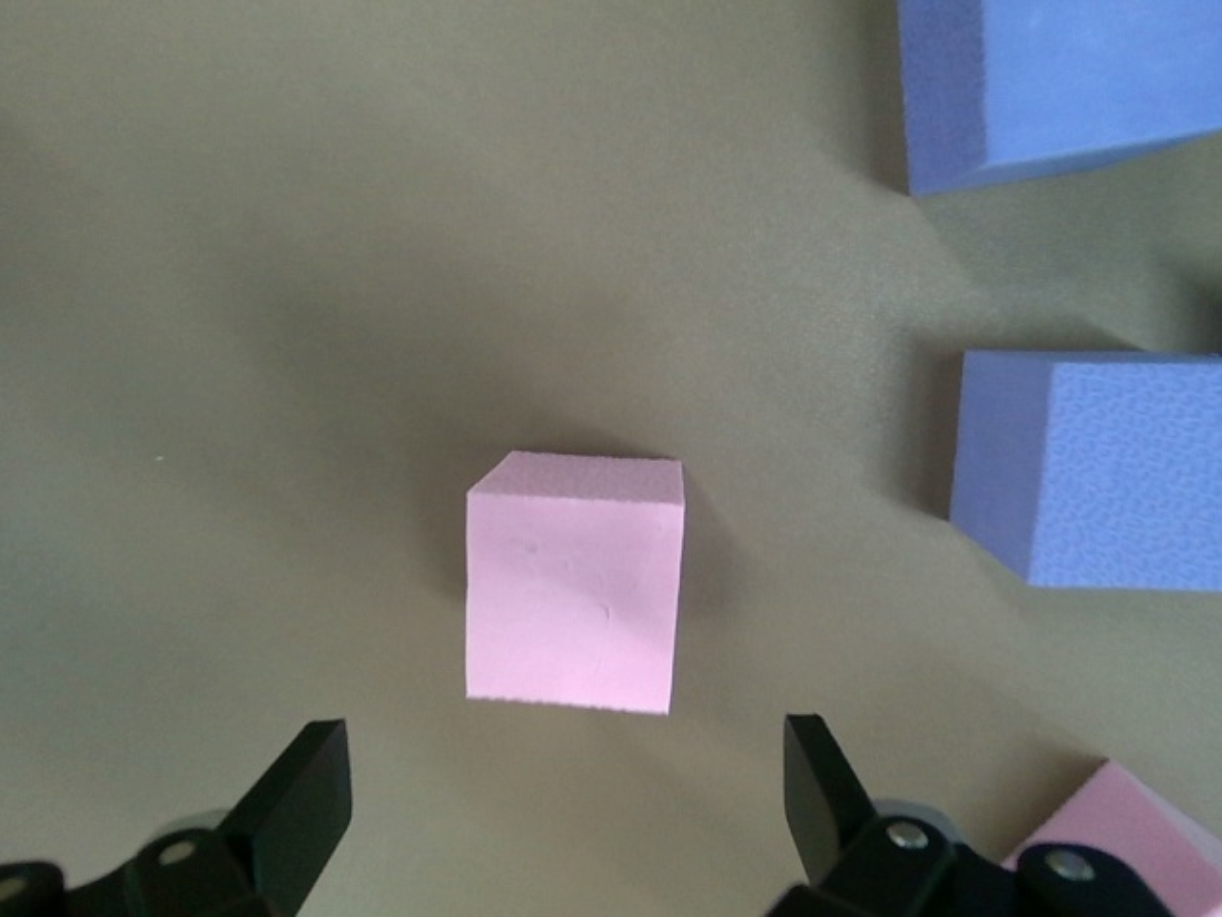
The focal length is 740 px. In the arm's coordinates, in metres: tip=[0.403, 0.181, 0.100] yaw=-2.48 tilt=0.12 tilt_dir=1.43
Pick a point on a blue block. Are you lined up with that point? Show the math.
Blue block: pixel (1089, 463)
Spot straight below the gripper: (586, 652)
Offset right in the picture ≈ 0.130 m
Offset up in the picture ≈ 0.052 m
Picture right, in the arm's axes = (cos(yaw), sin(yaw)) = (cos(-2.48), sin(-2.48)) = (-0.789, -0.614)
Picture up, in the arm's axes = (-sin(yaw), cos(yaw)) = (0.614, -0.789)
Move = offset right × picture right + offset up × picture up = 0.130 × (-0.789, -0.614) + 0.052 × (0.614, -0.789) = (-0.071, -0.121) m
Goal = tip + move = (0.403, 0.181) + (-0.071, -0.121) = (0.332, 0.060) m
Distance to move = √((-0.071)² + (-0.121)²) = 0.140 m
Lined up (within 0.02 m)? 0.140 ≥ 0.02, so no
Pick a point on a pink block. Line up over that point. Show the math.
Pink block: pixel (575, 535)
Spot straight below the gripper: (586, 652)
Offset right in the picture ≈ -0.002 m
Offset up in the picture ≈ 0.033 m
Picture right, in the arm's axes = (cos(yaw), sin(yaw)) = (cos(-2.48), sin(-2.48)) = (-0.789, -0.614)
Picture up, in the arm's axes = (-sin(yaw), cos(yaw)) = (0.614, -0.789)
Move = offset right × picture right + offset up × picture up = -0.002 × (-0.789, -0.614) + 0.033 × (0.614, -0.789) = (0.022, -0.025) m
Goal = tip + move = (0.403, 0.181) + (0.022, -0.025) = (0.425, 0.156) m
Distance to move = √(0.022² + (-0.025)²) = 0.033 m
Lined up before the move (within 0.02 m)? 0.033 ≥ 0.02, so no
